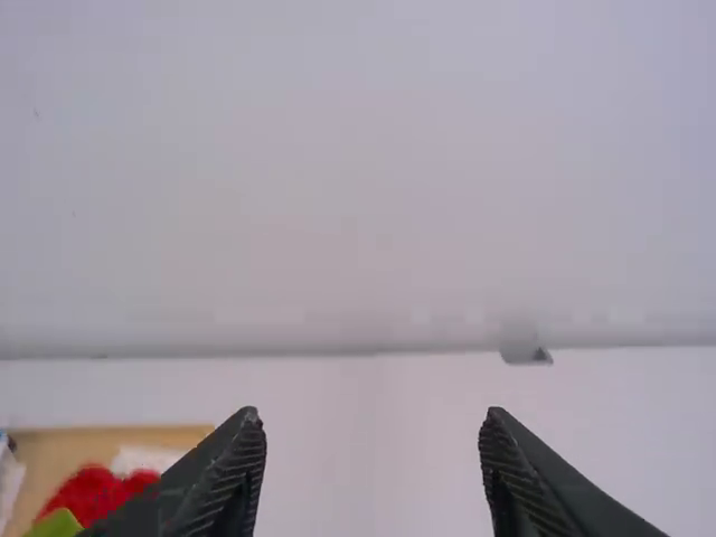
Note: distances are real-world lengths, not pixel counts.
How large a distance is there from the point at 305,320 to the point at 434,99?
1.047 ft

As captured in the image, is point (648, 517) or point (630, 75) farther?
point (630, 75)

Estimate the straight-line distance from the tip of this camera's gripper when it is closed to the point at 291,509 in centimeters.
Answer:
35.2

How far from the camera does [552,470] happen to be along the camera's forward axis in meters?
0.065

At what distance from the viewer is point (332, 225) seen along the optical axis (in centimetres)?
53.0

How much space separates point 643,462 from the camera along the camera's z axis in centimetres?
43.8

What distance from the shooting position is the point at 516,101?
0.476 meters

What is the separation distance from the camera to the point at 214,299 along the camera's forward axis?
0.566 meters

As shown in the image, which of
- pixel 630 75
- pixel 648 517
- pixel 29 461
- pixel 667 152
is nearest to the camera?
pixel 648 517

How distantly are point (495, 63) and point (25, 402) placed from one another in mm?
654

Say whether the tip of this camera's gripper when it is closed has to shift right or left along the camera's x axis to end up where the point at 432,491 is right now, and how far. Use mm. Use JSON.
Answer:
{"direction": "right", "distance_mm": 60}

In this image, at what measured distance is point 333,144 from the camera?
0.486m

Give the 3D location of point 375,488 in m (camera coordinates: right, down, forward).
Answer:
(0.007, 0.204, 0.411)

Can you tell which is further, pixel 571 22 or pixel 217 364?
pixel 217 364

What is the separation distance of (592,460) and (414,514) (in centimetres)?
19.5

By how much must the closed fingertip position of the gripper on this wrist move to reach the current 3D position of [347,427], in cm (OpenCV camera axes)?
(-2.3, 13.5, 38.1)

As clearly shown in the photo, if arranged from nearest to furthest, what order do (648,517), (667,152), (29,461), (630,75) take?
(648,517), (29,461), (630,75), (667,152)

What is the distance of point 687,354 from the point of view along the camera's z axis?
0.593 metres

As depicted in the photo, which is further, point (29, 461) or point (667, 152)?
point (667, 152)

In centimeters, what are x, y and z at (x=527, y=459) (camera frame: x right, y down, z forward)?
(2.5, 3.0, 6.9)

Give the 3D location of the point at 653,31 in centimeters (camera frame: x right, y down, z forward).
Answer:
(29.9, -25.2, 45.2)

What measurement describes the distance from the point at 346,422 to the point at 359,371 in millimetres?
87

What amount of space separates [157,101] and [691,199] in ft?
2.099

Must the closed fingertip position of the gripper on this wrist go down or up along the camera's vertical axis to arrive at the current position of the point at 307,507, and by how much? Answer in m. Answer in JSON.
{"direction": "down", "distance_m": 0.178}

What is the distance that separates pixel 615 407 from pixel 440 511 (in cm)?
25.9

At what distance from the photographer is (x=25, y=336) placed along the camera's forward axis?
0.573 m

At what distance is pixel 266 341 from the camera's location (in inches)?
23.63
